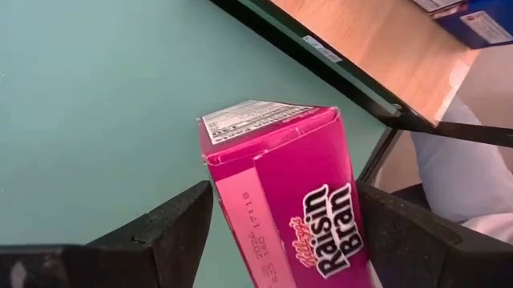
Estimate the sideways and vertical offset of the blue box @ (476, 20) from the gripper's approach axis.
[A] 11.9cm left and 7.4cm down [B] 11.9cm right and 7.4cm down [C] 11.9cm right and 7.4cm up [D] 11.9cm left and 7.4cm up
[C]
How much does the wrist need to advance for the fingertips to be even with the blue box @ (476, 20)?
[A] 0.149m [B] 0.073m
[B]
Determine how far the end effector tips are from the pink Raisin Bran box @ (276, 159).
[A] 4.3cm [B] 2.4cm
[A]
